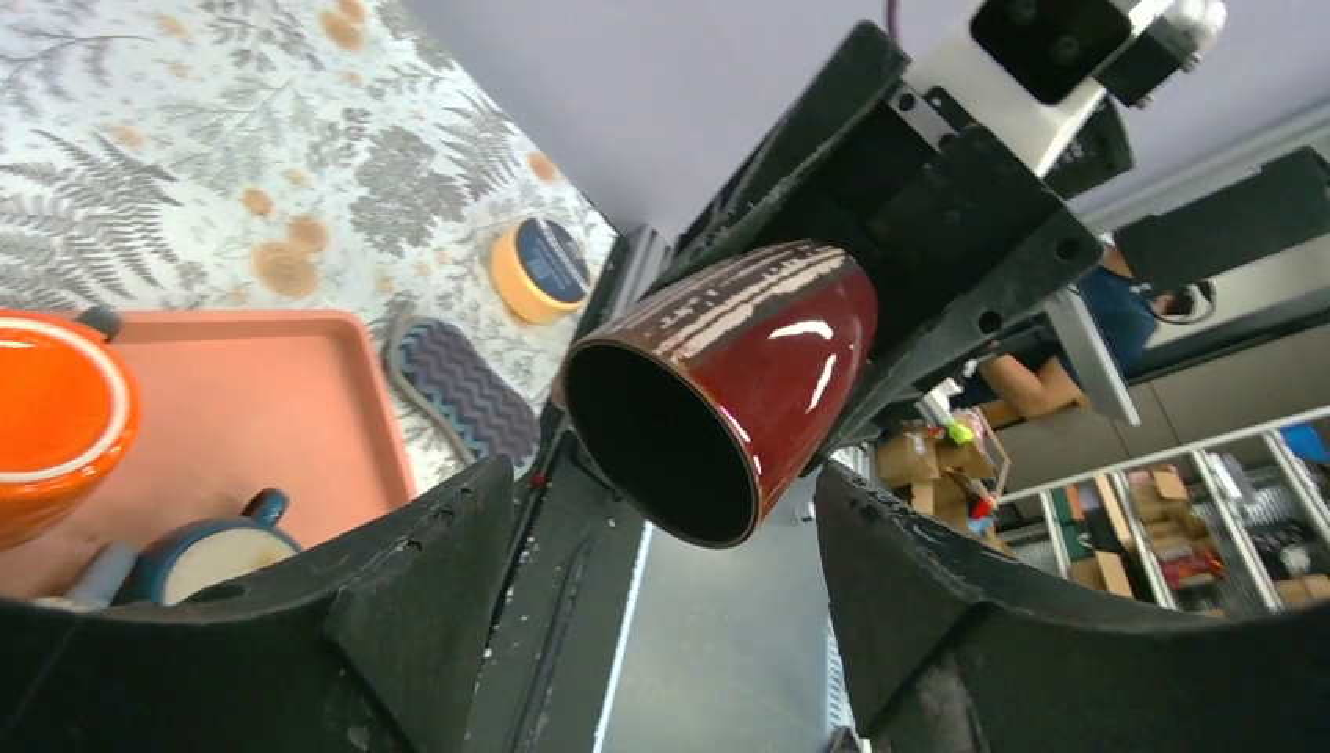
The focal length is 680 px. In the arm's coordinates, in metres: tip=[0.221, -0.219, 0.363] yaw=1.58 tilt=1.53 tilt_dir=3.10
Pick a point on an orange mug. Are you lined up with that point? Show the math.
Orange mug: pixel (55, 414)
Going straight down, the gripper lands at: (152, 697)
Offset right in the image: about -0.096 m
Offset up in the image: about 0.080 m
Image right, in the arm's axes = (cos(yaw), sin(yaw)) = (cos(1.58), sin(1.58)) = (-0.009, 1.000)
Image up, in the arm's axes = (-sin(yaw), cos(yaw)) = (-1.000, -0.009)
Move = offset right * image right + offset up * image up = -0.096 * (-0.009, 1.000) + 0.080 * (-1.000, -0.009) = (-0.079, -0.097) m
Target = tip + move = (0.221, -0.219) + (-0.079, -0.097) = (0.142, -0.316) m
Distance to move = sqrt((-0.079)^2 + (-0.097)^2) = 0.125 m
Lined up (within 0.02 m)? 0.125 >= 0.02, so no
